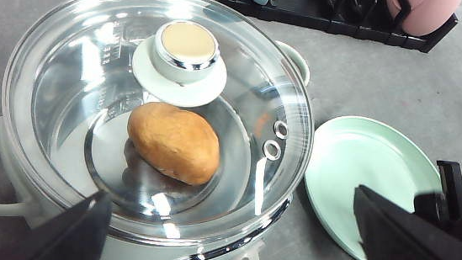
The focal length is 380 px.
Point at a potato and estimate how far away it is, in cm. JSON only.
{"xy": [173, 139], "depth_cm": 32.9}
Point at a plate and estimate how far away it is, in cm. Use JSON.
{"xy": [358, 151], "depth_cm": 52.2}
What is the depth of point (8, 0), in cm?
49.3
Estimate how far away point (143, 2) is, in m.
0.363
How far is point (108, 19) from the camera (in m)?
0.350
